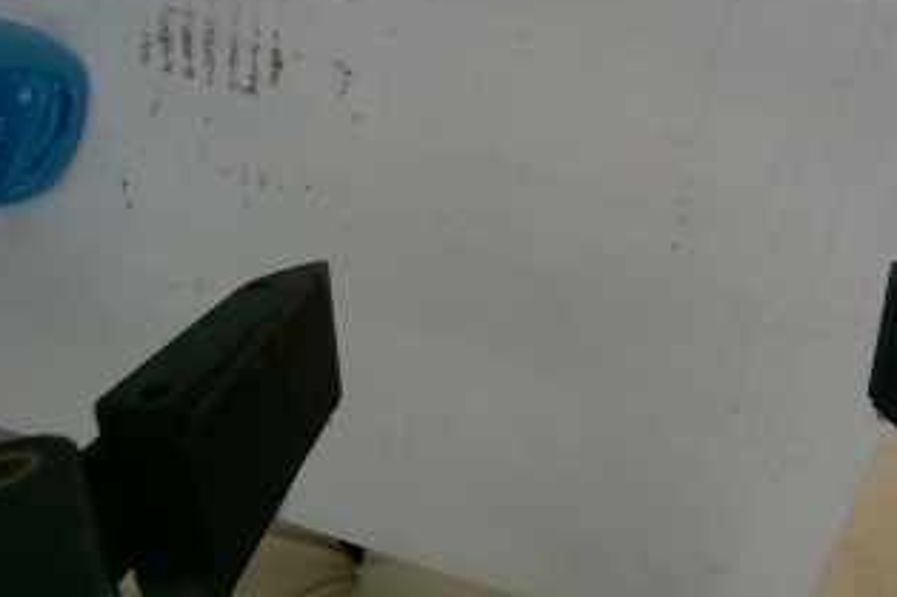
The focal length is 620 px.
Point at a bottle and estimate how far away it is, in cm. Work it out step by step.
Position in the image: (7, 112)
Opposite edges: (14, 24), (14, 204)
Span in pixels = 204 - 24 = 180 px
Real span ≈ 8.3 cm
Depth = focal length · real span / span in pixels = 620 · 8.3 / 180 = 28.6 cm
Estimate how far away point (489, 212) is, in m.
0.286
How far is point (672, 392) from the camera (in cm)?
29.2
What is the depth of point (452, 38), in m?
0.270
